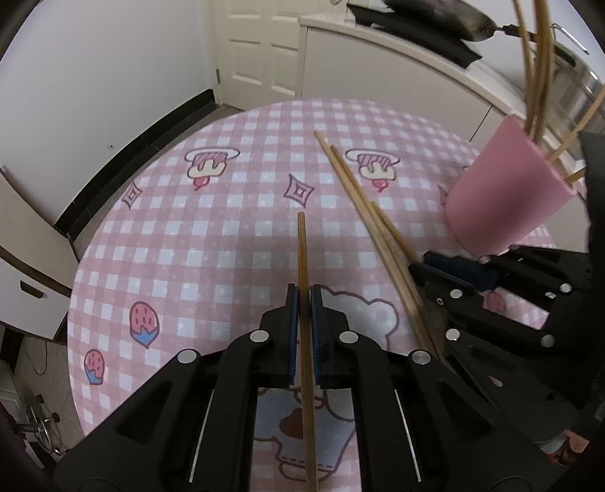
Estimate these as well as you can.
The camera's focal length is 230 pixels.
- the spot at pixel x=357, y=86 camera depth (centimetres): 37
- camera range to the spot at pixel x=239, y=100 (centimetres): 124
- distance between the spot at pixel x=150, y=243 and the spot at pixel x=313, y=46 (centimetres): 46
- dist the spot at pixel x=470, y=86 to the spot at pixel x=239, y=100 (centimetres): 138
